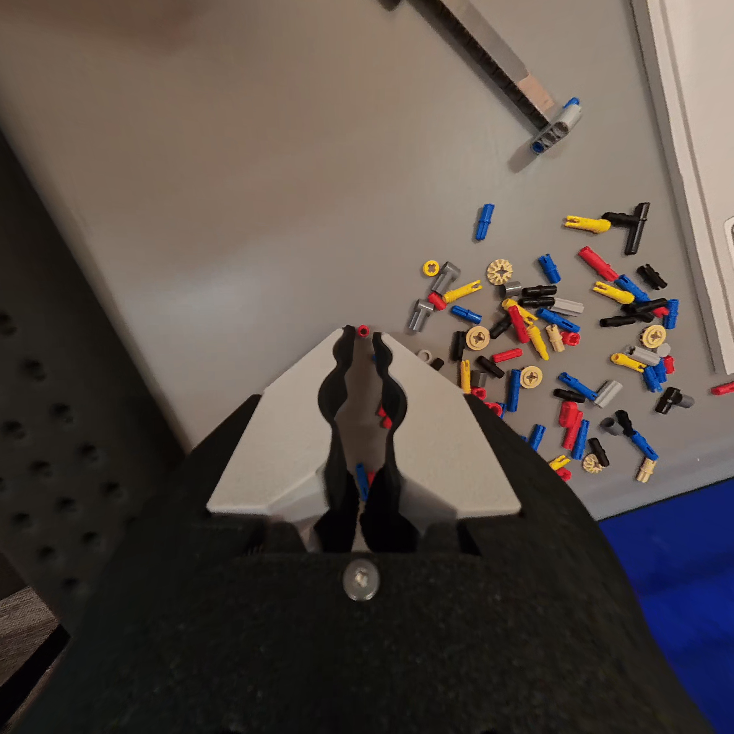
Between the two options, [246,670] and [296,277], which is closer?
[246,670]

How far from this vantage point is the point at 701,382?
180mm

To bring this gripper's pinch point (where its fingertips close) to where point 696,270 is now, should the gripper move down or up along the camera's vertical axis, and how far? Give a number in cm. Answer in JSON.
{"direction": "up", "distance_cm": 3.6}

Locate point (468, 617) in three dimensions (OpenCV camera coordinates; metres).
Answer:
(0.015, 0.037, 0.045)

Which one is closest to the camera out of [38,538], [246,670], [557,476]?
[246,670]

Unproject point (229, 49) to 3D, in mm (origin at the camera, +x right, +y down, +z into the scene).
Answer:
(-58, -135, 131)

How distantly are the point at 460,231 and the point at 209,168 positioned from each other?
0.121 m

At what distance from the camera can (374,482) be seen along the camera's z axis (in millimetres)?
180

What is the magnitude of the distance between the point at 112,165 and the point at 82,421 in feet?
0.381

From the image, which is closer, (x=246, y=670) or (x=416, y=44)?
(x=246, y=670)

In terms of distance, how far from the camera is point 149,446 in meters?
0.153

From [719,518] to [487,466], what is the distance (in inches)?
8.12

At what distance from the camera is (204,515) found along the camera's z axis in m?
0.063

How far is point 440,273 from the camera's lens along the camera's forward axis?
0.154m

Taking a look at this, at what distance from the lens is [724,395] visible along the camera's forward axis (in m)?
0.183

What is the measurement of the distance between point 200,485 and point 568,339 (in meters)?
0.176

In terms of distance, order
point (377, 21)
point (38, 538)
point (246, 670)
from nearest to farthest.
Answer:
point (246, 670) → point (377, 21) → point (38, 538)

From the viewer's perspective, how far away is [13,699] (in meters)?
0.372

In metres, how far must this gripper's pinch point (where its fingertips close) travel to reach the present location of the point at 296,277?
0.045

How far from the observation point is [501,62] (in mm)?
132

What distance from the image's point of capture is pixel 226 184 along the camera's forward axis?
0.142 meters

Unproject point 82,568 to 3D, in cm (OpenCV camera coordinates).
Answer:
(-14.6, 10.3, 15.8)

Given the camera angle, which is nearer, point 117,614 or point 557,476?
point 117,614

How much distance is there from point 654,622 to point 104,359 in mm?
276

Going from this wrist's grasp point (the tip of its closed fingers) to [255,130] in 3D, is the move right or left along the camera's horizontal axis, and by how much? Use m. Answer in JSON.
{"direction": "left", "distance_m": 0.049}

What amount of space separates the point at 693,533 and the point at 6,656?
1845 millimetres

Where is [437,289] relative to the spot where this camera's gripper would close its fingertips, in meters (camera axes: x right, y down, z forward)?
(0.036, -0.023, 0.000)
